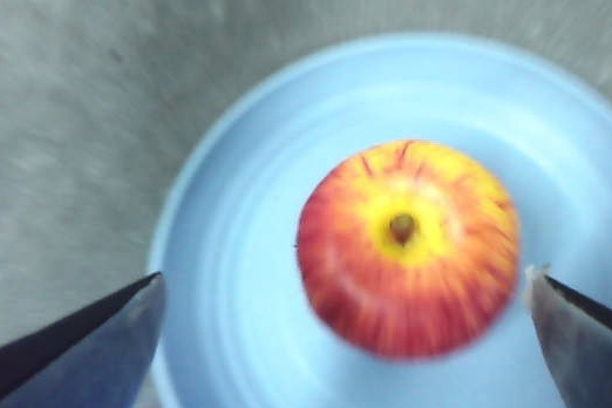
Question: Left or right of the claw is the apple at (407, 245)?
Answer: Right

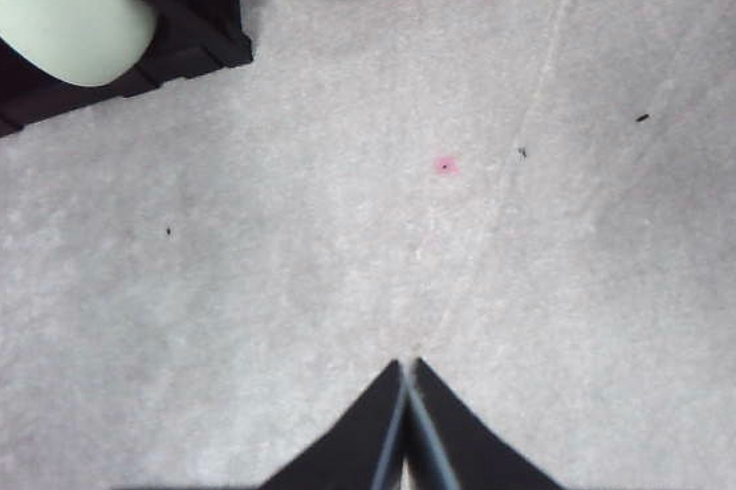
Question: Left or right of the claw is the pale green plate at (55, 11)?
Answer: Left

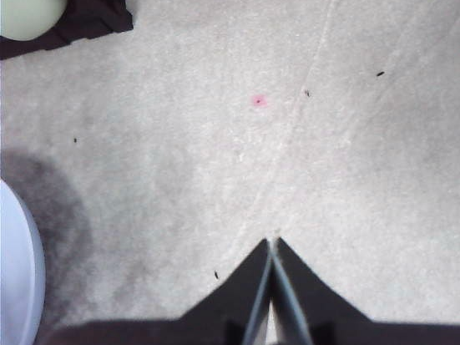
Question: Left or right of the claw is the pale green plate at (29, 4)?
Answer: Left

